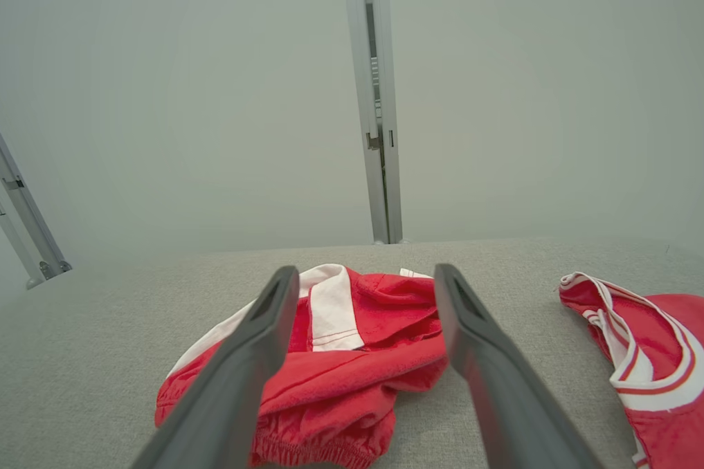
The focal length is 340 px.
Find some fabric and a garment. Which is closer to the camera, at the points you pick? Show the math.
Fabric: pixel (36, 386), depth ≈ 32.8 cm
Garment: pixel (365, 353), depth ≈ 24.2 cm
Depths: 24.2 < 32.8
Closer to the camera: garment
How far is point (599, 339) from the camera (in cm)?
28.7
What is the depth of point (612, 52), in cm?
60.2
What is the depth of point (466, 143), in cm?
71.8
